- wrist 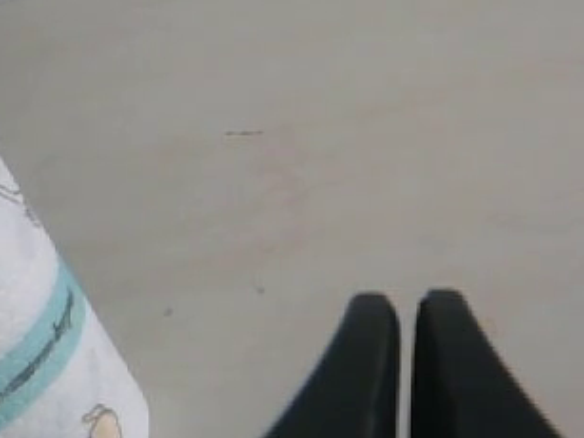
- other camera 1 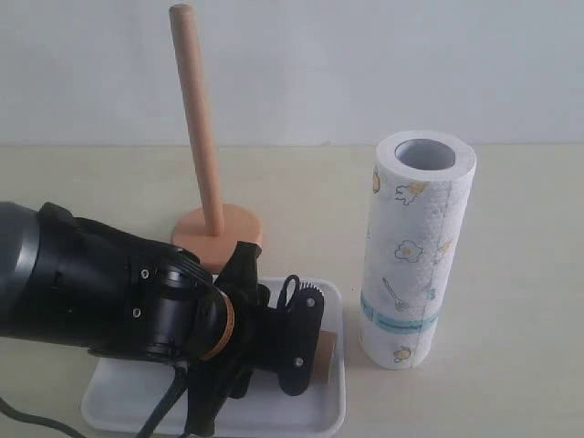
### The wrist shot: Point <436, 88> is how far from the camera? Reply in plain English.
It's 46.9 centimetres away.

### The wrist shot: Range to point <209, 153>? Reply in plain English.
Roughly 48.8 centimetres from the viewpoint.

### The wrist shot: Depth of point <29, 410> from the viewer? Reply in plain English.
Looks like 30.5 centimetres.

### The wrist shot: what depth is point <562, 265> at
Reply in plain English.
Around 35.5 centimetres.

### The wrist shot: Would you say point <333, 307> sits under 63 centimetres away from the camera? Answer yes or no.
Yes

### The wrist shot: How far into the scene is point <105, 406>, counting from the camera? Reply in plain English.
I'd say 33.3 centimetres.

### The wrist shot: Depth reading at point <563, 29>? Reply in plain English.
I'd estimate 47.4 centimetres.

